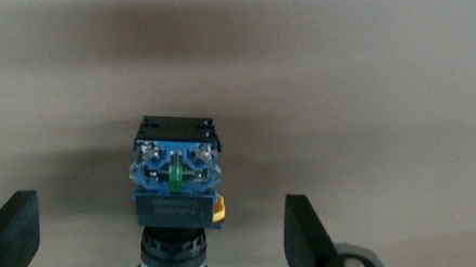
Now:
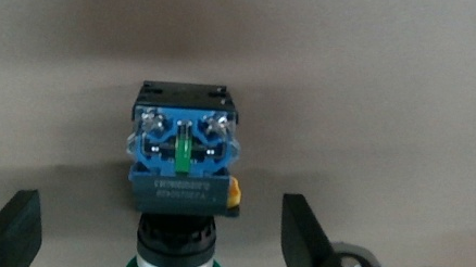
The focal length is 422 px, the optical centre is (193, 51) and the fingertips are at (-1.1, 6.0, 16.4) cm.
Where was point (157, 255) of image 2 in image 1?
[157, 261]
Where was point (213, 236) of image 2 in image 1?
[203, 244]
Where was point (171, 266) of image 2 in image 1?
out of view
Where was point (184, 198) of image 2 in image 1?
[177, 214]
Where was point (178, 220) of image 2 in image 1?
[173, 232]
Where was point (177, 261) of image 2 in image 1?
[174, 266]
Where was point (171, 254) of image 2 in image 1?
[168, 260]
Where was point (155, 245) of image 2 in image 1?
[155, 253]
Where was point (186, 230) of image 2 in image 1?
[180, 240]
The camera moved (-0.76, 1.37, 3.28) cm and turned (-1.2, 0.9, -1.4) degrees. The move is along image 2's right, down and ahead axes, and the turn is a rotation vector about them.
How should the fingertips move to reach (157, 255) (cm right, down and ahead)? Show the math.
In image 1: (157, 261)
Lens distortion: small
Corrected for the turn = (157, 261) rotated by (1.2, -0.9, 1.4) degrees = (146, 249)
Parallax in x = 146 - 157 = -11 px
Pixels from centre = 146 - 193 = -47 px
Depth = (focal length * move right - pixels from centre * move ahead) / parallax = (422 * (-0.76) - (-47) * 3.28) / (-11) = (-320.72 - (-154.16)) / (-11) = -166.56 / (-11) = 15.1 cm
Right of the camera = (x - centre x) * depth / focal length = (157 - 193) * 15.1 / 422 = -1.3 cm
Down from the camera = (y - centre y) * depth / focal length = (255 - 51) * 15.1 / 422 = 7.3 cm
From the fingertips = (right, down, depth) - fingertips = (-1.3, 7.3, 15.1) - (-1.1, 6.0, 16.4) = (-0.2, 1.3, -1.3) cm
If I closed now, would that point be between the fingertips? maybe
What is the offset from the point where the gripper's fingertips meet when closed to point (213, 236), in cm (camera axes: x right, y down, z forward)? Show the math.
In image 1: (203, 244)
Lens distortion: small
Corrected for the turn = (203, 244) rotated by (1.2, -0.9, 1.4) degrees = (192, 233)
Parallax in x = 192 - 213 = -21 px
Pixels from centre = 192 - 193 = -1 px
Depth = (focal length * move right - pixels from centre * move ahead) / parallax = (422 * (-0.76) - (-1) * 3.28) / (-21) = (-320.72 - (-3.28)) / (-21) = -317.44 / (-21) = 15.1 cm
Right of the camera = (x - centre x) * depth / focal length = (213 - 193) * 15.1 / 422 = 0.7 cm
Down from the camera = (y - centre y) * depth / focal length = (236 - 51) * 15.1 / 422 = 6.6 cm
From the fingertips = (right, down, depth) - fingertips = (0.7, 6.6, 15.1) - (-1.1, 6.0, 16.4) = (1.8, 0.6, -1.3) cm
If I closed now, would that point be between the fingertips? yes
